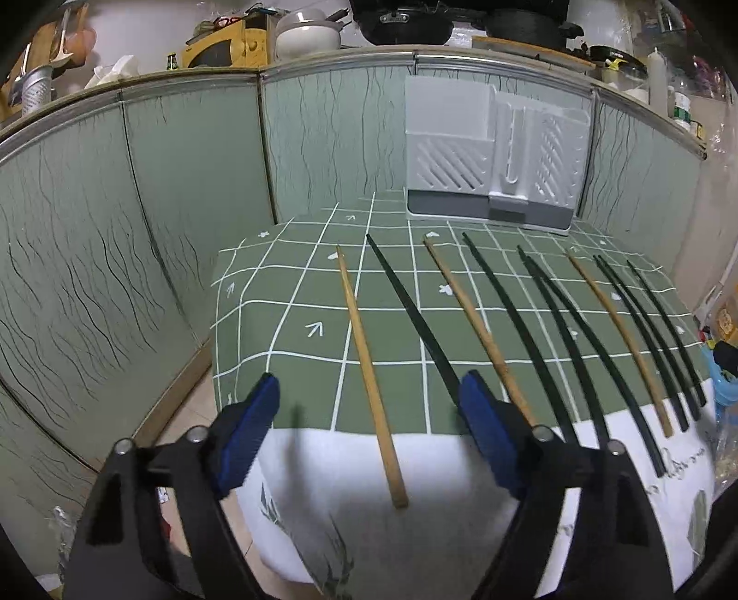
I need to know: is the point at (420, 404) nearer the camera than the black chopstick at (410, 314) is?
=> Yes.
I need to know: is the point at (371, 388) nearer the camera than the green checked tablecloth at (295, 323) is?
=> Yes.
I need to know: is the point at (435, 278) nearer the camera than the point at (553, 251) is?
=> Yes.
I need to know: is the point at (555, 379) nearer the camera than the point at (409, 479) is?
=> No.
Say how far the green checked tablecloth at (295, 323) is from the black chopstick at (410, 314). Reply in plain English.
=> Estimated: 82 millimetres.
